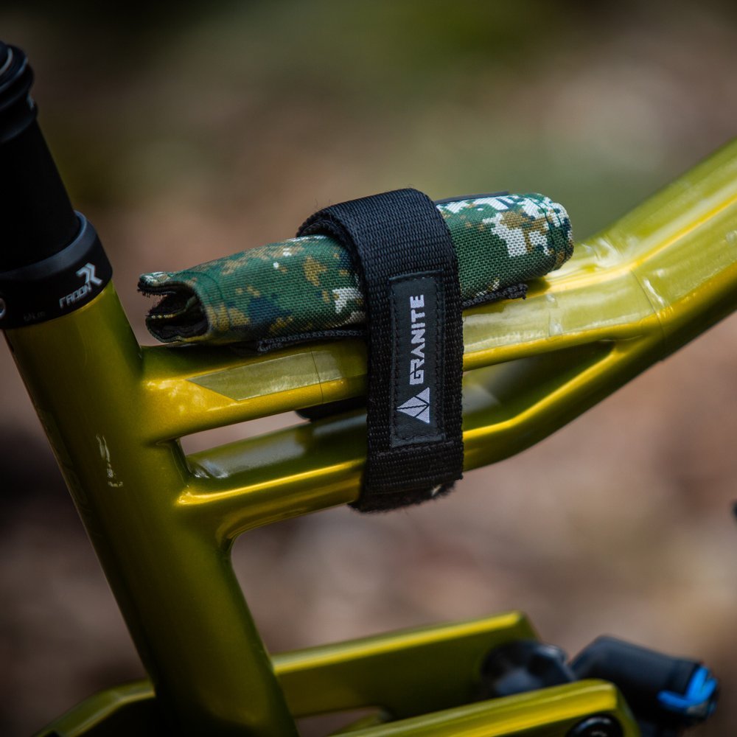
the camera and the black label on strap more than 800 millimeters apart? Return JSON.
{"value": false}
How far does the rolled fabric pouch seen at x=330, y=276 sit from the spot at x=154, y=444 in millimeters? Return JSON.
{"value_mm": 76}
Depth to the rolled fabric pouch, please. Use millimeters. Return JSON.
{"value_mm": 462}
